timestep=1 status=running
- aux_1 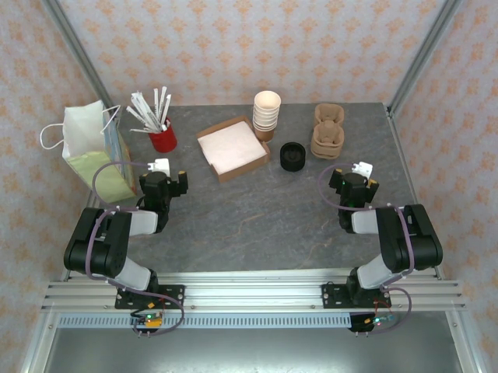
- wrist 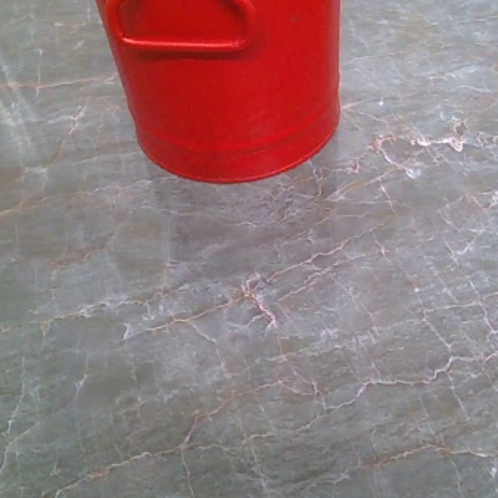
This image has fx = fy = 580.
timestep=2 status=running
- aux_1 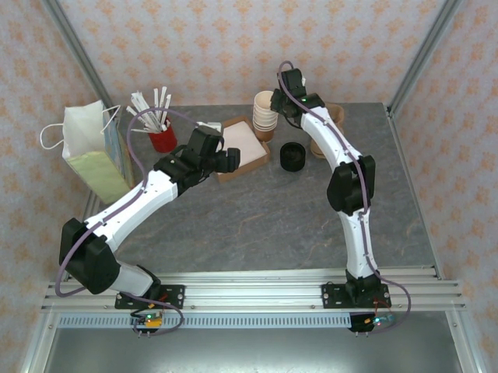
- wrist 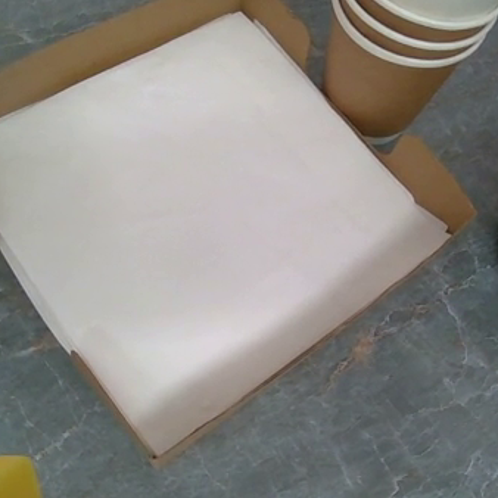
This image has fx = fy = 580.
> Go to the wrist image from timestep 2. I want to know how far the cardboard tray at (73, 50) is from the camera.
About 12.5 inches.
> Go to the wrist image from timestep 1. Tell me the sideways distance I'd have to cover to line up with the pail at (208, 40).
0.9 inches to the left.
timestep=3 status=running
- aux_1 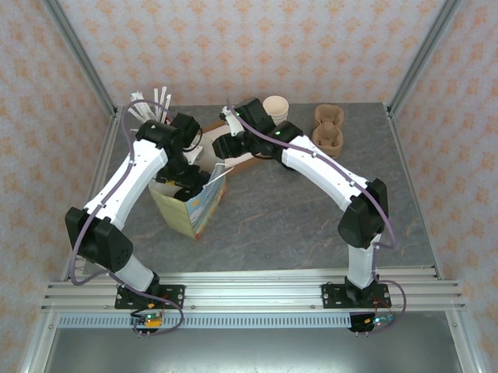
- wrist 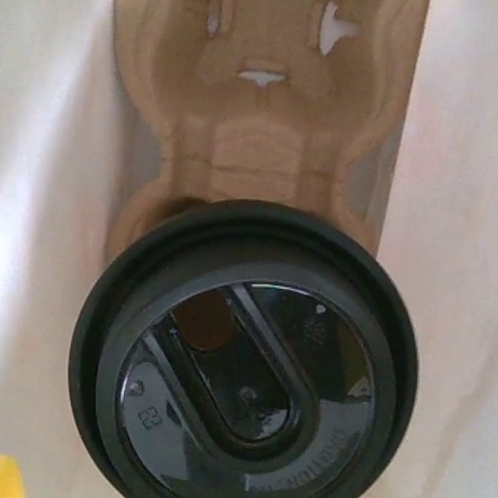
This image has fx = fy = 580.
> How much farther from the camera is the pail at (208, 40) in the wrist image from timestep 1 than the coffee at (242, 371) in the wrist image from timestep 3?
1.8 inches.
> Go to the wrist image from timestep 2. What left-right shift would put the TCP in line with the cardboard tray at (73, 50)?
4.5 inches to the left.
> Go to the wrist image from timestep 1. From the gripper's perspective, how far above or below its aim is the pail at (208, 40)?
2.3 inches up.
